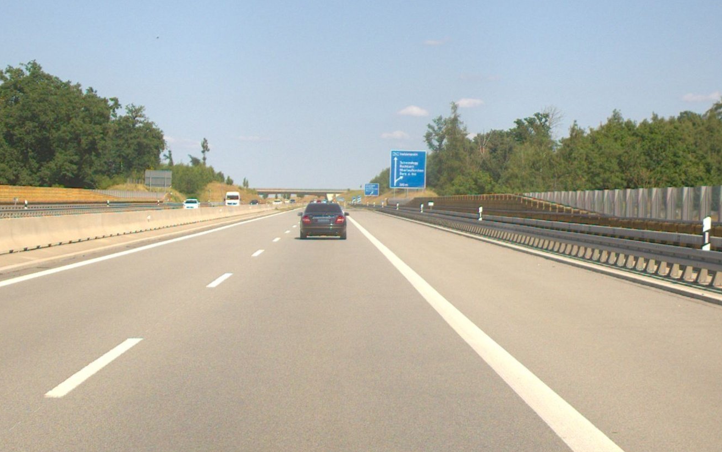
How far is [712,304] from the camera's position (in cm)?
2671

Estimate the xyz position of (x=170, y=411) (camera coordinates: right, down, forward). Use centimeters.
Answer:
(-134, 130, 1331)

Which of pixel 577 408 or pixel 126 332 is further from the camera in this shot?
pixel 126 332

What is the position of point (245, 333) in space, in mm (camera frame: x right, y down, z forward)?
(-1279, 1179, 20905)

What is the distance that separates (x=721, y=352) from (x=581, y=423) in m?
6.23

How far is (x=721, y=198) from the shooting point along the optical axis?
39267 millimetres

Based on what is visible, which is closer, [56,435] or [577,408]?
[56,435]

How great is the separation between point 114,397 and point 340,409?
186 cm

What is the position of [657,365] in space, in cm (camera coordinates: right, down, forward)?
(269, 126, 1715)

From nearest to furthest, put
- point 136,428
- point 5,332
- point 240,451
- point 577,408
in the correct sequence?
point 240,451 → point 136,428 → point 577,408 → point 5,332

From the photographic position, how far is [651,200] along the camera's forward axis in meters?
49.4

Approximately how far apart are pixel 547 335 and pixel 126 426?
9106 mm

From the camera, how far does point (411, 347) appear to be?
1907cm

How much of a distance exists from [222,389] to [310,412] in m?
1.69

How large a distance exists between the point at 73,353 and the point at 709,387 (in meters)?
6.26

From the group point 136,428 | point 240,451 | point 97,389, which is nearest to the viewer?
point 240,451

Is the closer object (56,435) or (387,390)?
(56,435)

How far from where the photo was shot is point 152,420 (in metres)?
12.8

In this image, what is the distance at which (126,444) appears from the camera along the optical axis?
11554mm

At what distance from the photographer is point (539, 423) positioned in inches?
500

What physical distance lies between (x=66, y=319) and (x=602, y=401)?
1052 centimetres

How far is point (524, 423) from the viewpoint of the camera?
12.7 m

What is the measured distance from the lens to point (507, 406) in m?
13.8
